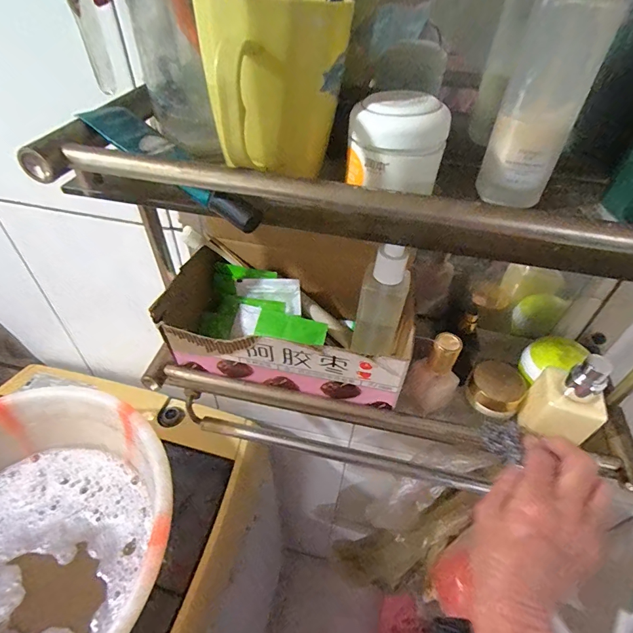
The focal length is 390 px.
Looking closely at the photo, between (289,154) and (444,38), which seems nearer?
(289,154)

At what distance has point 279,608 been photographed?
3.519 feet

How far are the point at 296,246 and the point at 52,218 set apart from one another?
1.115 feet

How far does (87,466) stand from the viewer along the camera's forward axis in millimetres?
546

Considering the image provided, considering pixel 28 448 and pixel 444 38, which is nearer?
pixel 28 448

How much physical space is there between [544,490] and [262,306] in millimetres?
304

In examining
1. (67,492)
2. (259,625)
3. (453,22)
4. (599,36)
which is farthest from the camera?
(259,625)

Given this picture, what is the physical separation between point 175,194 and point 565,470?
350mm

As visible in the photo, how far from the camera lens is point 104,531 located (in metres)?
0.50

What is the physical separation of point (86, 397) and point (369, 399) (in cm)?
39.6

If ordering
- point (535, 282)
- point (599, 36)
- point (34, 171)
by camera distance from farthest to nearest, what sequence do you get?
point (535, 282) > point (34, 171) > point (599, 36)

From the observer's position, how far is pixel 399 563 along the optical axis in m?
0.65

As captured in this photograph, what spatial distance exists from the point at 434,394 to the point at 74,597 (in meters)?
0.47

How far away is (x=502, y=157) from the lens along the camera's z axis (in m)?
0.25

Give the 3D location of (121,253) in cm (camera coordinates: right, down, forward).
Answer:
(-31.4, -10.2, 62.6)

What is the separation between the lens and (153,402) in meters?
0.65

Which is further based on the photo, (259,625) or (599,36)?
(259,625)

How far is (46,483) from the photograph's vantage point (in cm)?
53.0

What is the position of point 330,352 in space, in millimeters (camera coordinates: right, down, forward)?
(12, 30, 330)

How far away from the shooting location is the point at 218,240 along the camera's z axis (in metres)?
0.43

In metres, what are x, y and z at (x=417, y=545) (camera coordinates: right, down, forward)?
(0.165, 0.372, 0.631)

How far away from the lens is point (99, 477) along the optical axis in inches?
21.22

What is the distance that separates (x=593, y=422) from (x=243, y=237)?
370mm
